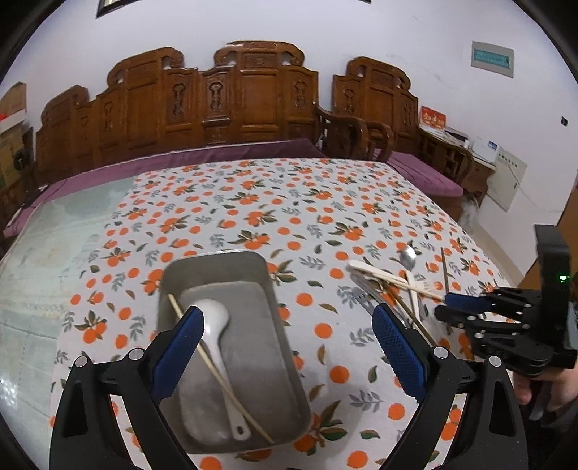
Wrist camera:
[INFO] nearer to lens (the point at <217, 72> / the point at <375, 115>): the point at <217, 72>
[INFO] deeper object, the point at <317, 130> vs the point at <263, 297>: the point at <317, 130>
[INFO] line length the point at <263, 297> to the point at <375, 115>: 146.3 centimeters
